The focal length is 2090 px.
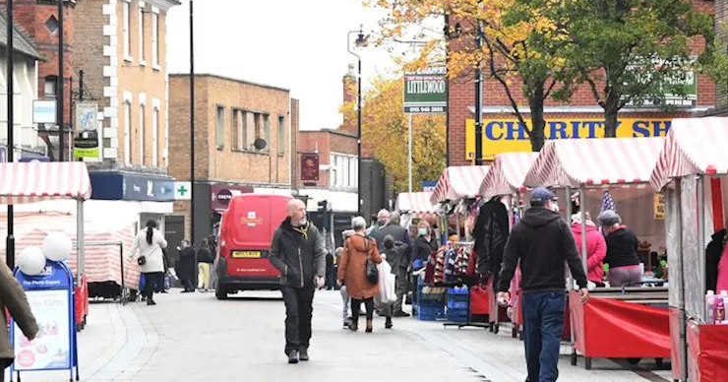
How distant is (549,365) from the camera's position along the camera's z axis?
18654mm

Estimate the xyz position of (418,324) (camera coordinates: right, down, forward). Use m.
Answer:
(0.90, 2.19, 34.31)

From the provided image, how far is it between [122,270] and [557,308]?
27.0m

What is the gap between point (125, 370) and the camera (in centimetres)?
2294

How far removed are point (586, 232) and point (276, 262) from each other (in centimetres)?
384

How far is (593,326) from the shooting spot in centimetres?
2270

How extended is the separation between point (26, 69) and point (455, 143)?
571 inches

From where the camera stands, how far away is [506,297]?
2831cm

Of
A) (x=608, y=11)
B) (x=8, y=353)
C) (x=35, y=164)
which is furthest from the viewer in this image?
(x=608, y=11)

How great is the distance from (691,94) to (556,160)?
851 inches

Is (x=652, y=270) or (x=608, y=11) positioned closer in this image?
(x=652, y=270)

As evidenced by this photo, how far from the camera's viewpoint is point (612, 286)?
2529 centimetres

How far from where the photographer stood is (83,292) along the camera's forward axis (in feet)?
102

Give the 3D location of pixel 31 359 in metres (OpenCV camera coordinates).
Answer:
(-3.29, 1.67, 20.61)

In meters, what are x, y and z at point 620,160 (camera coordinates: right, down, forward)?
(3.05, -0.36, 25.01)

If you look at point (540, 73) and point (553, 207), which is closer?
point (553, 207)

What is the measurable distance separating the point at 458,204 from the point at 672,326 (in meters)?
21.1

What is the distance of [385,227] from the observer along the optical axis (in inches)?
1514

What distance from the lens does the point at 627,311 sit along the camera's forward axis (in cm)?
2257

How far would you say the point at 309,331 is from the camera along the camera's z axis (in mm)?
24289

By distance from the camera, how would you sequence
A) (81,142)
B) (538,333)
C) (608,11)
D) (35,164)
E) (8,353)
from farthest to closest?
(81,142), (608,11), (35,164), (538,333), (8,353)

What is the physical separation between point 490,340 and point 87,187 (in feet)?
19.7

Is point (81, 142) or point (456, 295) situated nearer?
point (456, 295)
